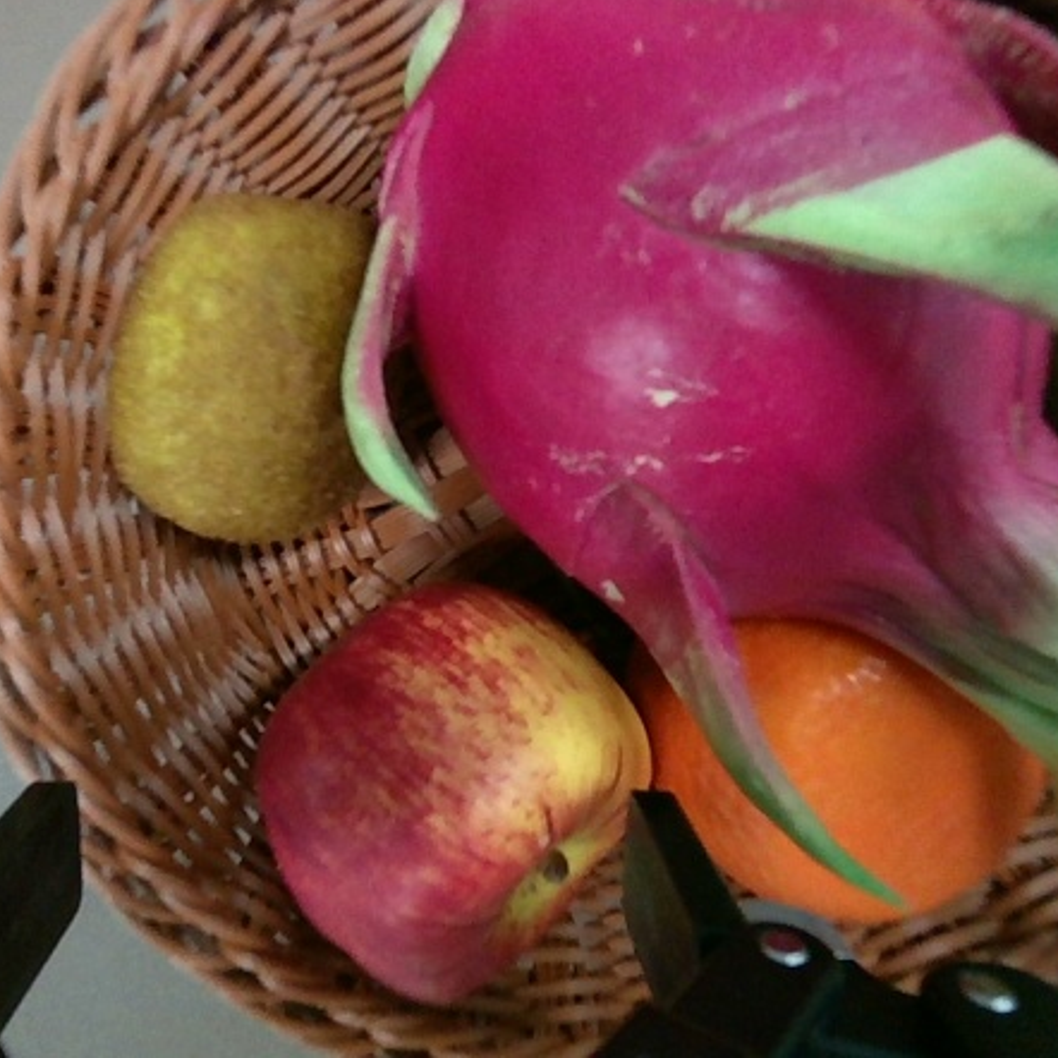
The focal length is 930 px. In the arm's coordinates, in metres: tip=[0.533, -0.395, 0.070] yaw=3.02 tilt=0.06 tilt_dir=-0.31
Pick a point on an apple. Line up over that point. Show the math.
Apple: pixel (448, 769)
Where the gripper would land: (353, 844)
Gap right in the picture ≈ 0.017 m
Gap up in the picture ≈ 0.018 m
Picture right, in the arm's axes = (cos(yaw), sin(yaw)) = (cos(3.02), sin(3.02)) = (-0.993, 0.121)
Picture up, in the arm's axes = (-sin(yaw), cos(yaw)) = (-0.121, -0.993)
Move = gap right × picture right + gap up × picture up = 0.017 × (-0.993, 0.121) + 0.018 × (-0.121, -0.993) = (-0.019, -0.016) m
Goal = tip + move = (0.533, -0.395) + (-0.019, -0.016) = (0.514, -0.411) m
Length of the move = √((-0.019)² + (-0.016)²) = 0.025 m
Already lined up (within 0.02 m)? 0.025 ≥ 0.02, so no
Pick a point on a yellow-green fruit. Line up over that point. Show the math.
Yellow-green fruit: pixel (230, 446)
Where the gripper would land: (353, 844)
Gap right in the picture ≈ -0.021 m
Gap up in the picture ≈ 0.071 m
Picture right, in the arm's axes = (cos(yaw), sin(yaw)) = (cos(3.02), sin(3.02)) = (-0.993, 0.121)
Picture up, in the arm's axes = (-sin(yaw), cos(yaw)) = (-0.121, -0.993)
Move = gap right × picture right + gap up × picture up = -0.021 × (-0.993, 0.121) + 0.071 × (-0.121, -0.993) = (0.012, -0.073) m
Goal = tip + move = (0.533, -0.395) + (0.012, -0.073) = (0.545, -0.468) m
Length of the move = √(0.012² + (-0.073)²) = 0.074 m
Already lined up (within 0.02 m)? 0.074 ≥ 0.02, so no
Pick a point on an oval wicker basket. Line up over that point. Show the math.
Oval wicker basket: pixel (142, 645)
Where the gripper would land: (353, 844)
Gap right in the picture ≈ -0.047 m
Gap up in the picture ≈ 0.030 m
Picture right, in the arm's axes = (cos(yaw), sin(yaw)) = (cos(3.02), sin(3.02)) = (-0.993, 0.121)
Picture up, in the arm's axes = (-sin(yaw), cos(yaw)) = (-0.121, -0.993)
Move = gap right × picture right + gap up × picture up = -0.047 × (-0.993, 0.121) + 0.030 × (-0.121, -0.993) = (0.043, -0.035) m
Goal = tip + move = (0.533, -0.395) + (0.043, -0.035) = (0.576, -0.430) m
Length of the move = √(0.043² + (-0.035)²) = 0.055 m
Already lined up (within 0.02 m)? 0.055 ≥ 0.02, so no
